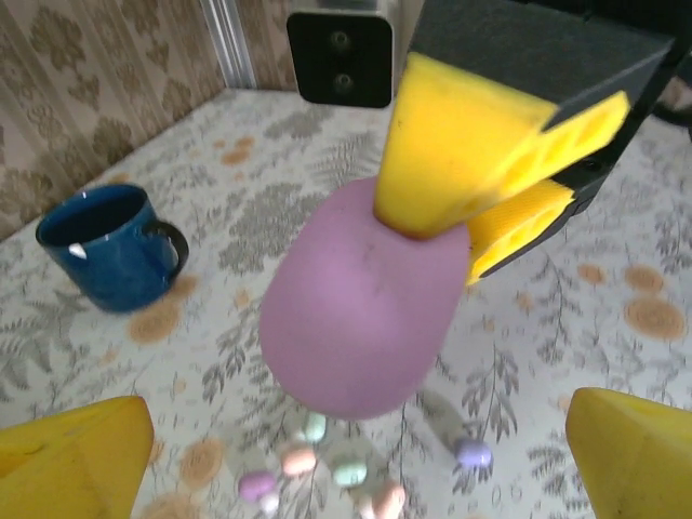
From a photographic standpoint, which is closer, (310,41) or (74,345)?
(310,41)

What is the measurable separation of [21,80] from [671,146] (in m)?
0.753

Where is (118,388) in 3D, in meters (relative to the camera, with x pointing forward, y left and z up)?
(0.319, 0.177, -0.098)

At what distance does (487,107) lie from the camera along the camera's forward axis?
8.6 centimetres

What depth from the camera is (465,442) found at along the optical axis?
24.8 cm

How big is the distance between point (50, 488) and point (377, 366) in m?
0.058

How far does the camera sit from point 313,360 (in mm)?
88

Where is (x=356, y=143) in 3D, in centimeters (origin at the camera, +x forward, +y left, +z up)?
(56.1, -0.9, 15.6)

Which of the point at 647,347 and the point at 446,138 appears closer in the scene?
the point at 446,138

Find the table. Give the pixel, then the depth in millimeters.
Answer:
(562,303), 330 millimeters

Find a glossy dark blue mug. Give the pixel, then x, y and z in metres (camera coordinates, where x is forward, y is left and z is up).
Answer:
[103, 260], at (0.328, 0.193, 0.000)

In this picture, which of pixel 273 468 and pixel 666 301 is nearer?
pixel 273 468

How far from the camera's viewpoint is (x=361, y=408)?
8.7cm

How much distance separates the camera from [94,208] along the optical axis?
37.9 cm

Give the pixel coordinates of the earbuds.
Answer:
(297, 462)

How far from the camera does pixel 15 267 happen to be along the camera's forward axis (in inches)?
17.60

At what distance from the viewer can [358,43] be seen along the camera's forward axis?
156mm

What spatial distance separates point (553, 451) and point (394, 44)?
0.792 feet

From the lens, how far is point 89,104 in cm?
56.4

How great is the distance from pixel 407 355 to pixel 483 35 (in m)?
0.073
